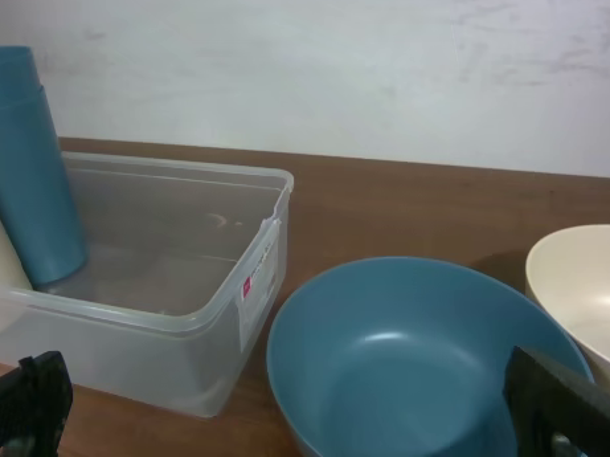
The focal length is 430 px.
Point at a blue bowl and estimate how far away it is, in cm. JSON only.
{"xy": [396, 333], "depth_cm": 31.2}
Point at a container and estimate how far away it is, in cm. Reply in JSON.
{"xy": [155, 318], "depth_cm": 22.5}
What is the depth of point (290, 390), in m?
0.25
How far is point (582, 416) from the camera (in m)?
0.07
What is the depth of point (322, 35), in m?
0.56
